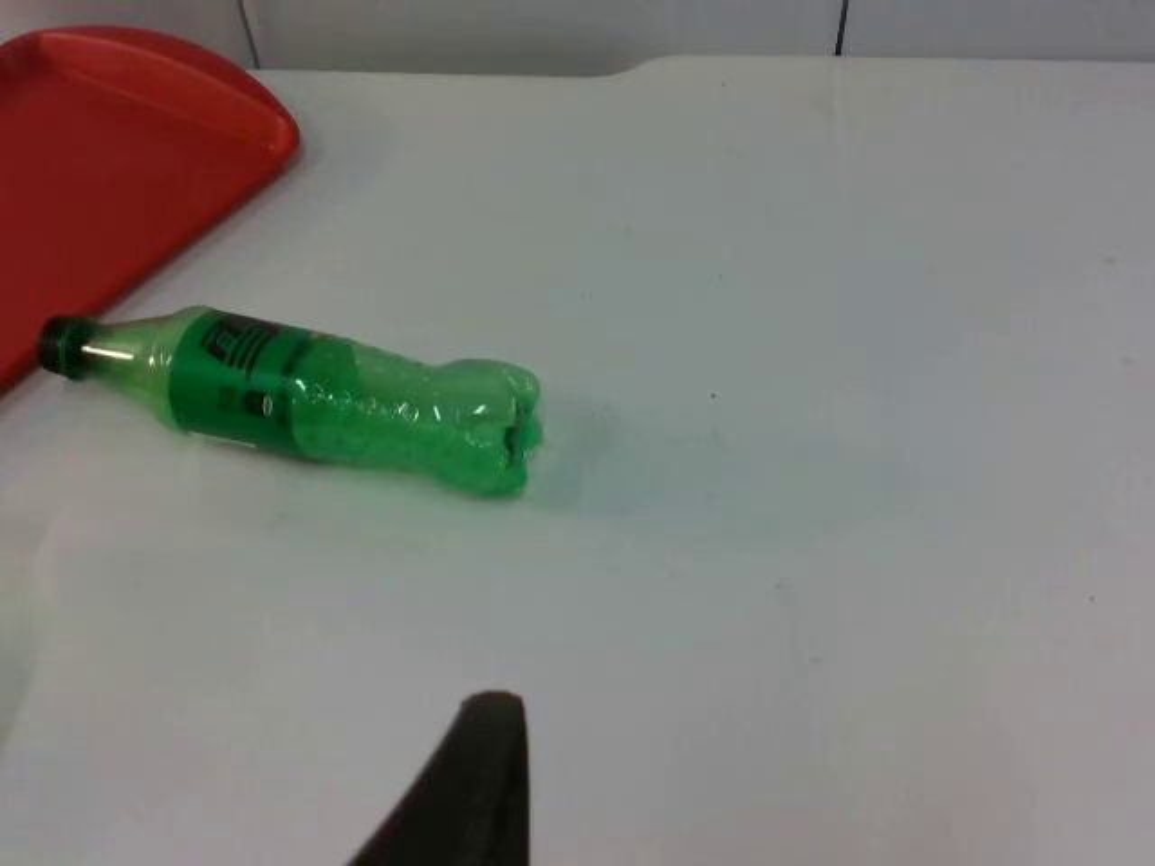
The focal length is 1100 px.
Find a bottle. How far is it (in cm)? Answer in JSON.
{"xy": [298, 392], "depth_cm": 46.7}
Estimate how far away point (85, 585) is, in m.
0.47
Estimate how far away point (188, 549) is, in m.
0.48
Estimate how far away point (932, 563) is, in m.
0.46
